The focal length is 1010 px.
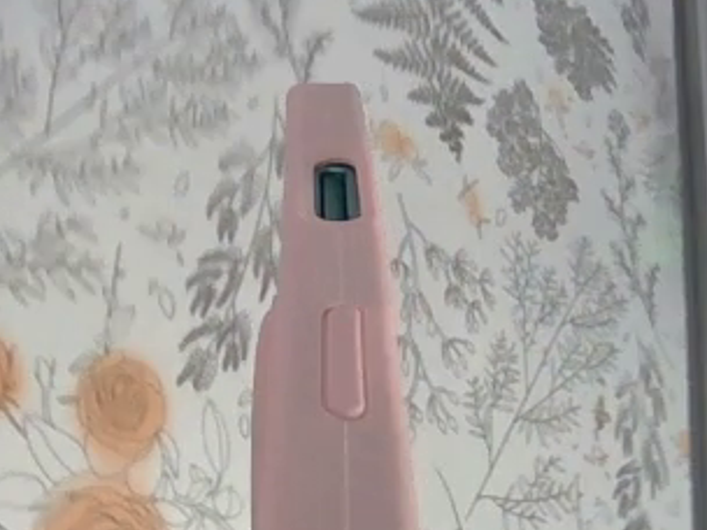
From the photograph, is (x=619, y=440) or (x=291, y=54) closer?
(x=291, y=54)

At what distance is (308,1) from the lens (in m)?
0.373

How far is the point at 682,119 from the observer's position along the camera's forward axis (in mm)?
552

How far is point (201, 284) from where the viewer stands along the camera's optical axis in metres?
0.297

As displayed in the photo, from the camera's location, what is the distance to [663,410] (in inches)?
17.48

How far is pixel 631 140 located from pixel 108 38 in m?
0.289

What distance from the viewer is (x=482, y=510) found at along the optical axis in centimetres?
34.7

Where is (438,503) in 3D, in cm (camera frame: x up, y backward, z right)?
(-7.9, -33.4, 2.8)

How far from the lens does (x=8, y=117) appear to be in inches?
10.72

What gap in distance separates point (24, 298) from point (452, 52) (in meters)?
0.231

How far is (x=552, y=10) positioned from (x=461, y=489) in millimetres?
255

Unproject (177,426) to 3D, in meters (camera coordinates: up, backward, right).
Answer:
(-0.045, -0.277, -0.049)

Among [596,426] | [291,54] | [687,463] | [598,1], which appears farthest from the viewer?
[598,1]

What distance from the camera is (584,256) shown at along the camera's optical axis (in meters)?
0.442

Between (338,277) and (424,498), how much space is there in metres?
0.235

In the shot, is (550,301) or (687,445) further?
(687,445)

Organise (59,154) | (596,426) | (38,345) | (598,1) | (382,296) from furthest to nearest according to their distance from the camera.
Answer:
1. (598,1)
2. (596,426)
3. (59,154)
4. (38,345)
5. (382,296)

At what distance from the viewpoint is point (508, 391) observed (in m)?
0.377

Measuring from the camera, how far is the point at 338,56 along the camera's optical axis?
14.75 inches

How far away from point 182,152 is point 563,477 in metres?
0.190

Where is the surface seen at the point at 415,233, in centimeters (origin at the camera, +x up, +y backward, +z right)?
(1.1, -37.1, 2.2)

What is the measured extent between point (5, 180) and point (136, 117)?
51 mm

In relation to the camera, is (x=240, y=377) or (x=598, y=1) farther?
(x=598, y=1)
